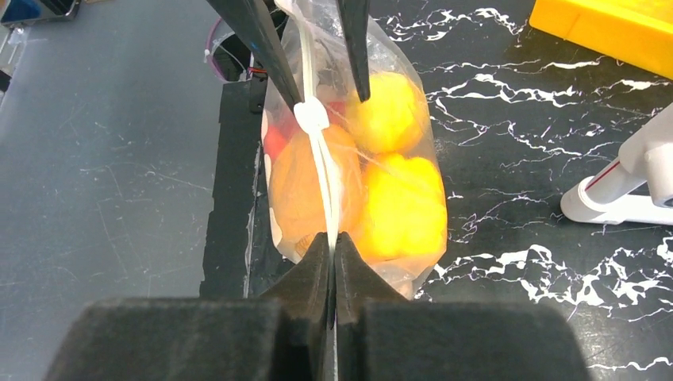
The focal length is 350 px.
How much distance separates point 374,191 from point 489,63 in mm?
314

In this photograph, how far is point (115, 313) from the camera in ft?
0.110

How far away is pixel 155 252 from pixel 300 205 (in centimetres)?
28.6

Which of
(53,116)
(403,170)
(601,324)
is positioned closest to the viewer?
(403,170)

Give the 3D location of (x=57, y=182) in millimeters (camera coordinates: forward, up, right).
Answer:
(465, 15, -382)

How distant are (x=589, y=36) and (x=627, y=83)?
69 millimetres

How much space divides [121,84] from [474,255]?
1.786ft

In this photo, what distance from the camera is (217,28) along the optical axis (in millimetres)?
524

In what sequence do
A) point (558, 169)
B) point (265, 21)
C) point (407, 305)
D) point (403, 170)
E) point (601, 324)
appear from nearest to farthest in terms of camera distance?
point (407, 305) < point (265, 21) < point (403, 170) < point (601, 324) < point (558, 169)

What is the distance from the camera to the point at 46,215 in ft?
1.472

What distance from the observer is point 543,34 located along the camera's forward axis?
426 millimetres

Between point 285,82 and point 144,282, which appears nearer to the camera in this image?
point 285,82

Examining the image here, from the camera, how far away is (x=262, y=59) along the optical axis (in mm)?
161

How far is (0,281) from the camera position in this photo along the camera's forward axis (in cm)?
42.3

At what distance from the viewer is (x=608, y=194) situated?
276 mm

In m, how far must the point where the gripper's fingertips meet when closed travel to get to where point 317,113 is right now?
0.054

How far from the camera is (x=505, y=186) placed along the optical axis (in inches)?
14.40

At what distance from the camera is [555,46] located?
417mm

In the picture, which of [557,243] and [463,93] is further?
[463,93]

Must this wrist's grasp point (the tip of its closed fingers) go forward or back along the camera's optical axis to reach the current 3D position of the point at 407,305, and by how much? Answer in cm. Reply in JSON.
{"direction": "back", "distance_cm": 11.6}

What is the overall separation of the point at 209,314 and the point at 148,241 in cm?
43.5

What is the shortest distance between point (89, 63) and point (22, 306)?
371 millimetres

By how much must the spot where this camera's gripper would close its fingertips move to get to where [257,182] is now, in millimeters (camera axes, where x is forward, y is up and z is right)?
(265, 33, -94)

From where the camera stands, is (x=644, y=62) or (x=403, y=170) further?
(x=644, y=62)

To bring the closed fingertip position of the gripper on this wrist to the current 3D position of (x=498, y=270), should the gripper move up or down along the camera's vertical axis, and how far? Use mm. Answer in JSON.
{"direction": "down", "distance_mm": 56}

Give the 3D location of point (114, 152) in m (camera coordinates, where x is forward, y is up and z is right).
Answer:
(0.467, 0.058, -0.305)

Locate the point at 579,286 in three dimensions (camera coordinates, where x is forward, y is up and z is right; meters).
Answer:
(0.321, -0.087, 0.229)
